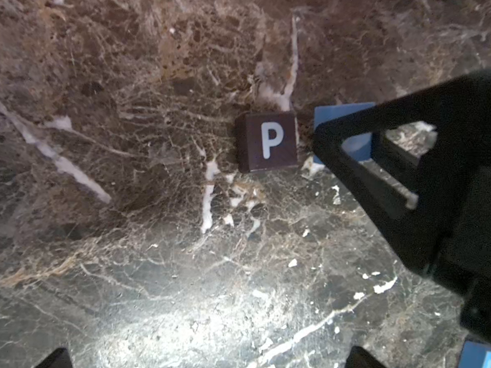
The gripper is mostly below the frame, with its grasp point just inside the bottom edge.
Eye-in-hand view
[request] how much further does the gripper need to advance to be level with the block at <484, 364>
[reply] 3in ahead.
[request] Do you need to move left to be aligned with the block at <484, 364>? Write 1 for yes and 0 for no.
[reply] 0
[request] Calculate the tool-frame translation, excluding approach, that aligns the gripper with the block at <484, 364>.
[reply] The gripper should go 9in to the right and 5in down.
